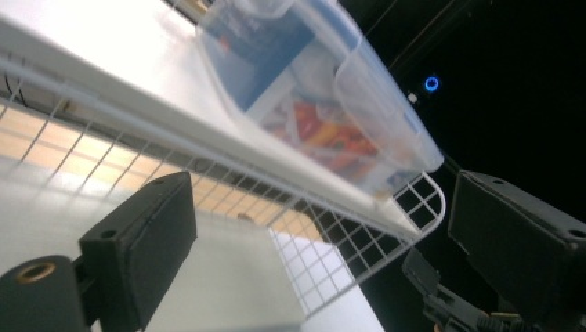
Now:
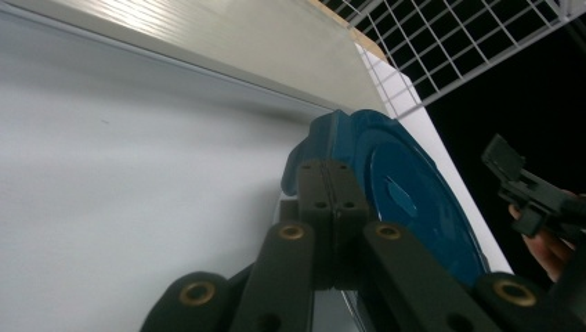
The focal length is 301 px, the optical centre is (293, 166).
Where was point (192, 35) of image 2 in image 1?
hidden
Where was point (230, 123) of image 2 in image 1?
out of view
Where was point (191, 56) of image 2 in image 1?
out of view
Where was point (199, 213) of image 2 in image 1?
out of view
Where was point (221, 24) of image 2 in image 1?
hidden
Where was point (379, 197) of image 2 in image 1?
out of view
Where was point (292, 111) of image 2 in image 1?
out of view
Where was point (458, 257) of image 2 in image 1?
out of view
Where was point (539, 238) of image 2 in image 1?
out of view
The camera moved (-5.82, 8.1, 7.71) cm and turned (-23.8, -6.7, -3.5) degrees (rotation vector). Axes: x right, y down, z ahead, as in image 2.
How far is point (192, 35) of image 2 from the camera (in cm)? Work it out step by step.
In image 1: hidden, so can't triangulate
Depth ≈ 17.9 cm
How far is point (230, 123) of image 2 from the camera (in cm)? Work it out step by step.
In image 1: out of view, so can't triangulate
Depth ≈ 18.3 cm
